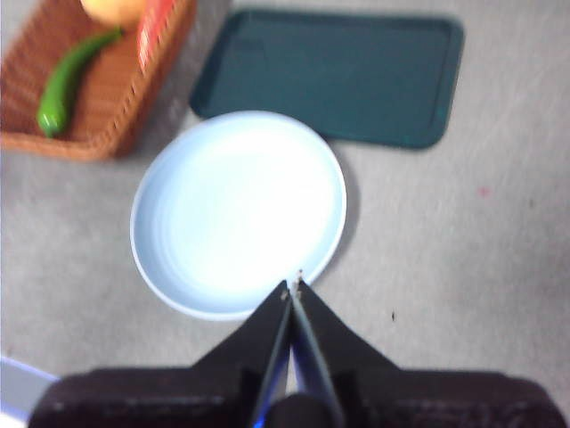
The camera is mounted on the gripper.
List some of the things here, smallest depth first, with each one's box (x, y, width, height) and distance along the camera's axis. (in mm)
1. white plate: [131, 111, 215, 209], 386 mm
2. dark green tray: [191, 10, 272, 138], 403 mm
3. red chili pepper: [137, 0, 38, 70], 432 mm
4. green chili pepper: [37, 29, 84, 108], 451 mm
5. brown wicker basket: [0, 0, 196, 160], 460 mm

